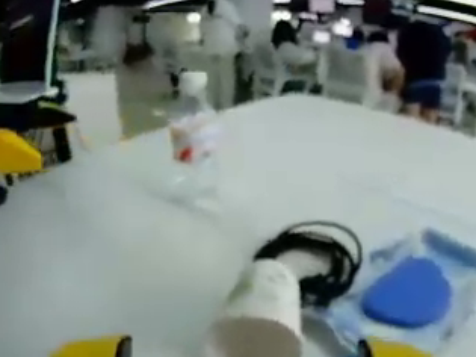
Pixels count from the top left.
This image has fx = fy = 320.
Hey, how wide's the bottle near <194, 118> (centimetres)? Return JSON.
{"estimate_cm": 5.9}
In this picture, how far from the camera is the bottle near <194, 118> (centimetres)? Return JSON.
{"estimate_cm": 37.3}
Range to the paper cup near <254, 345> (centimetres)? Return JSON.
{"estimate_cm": 19.5}
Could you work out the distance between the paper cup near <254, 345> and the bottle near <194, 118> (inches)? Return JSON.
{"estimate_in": 10.6}
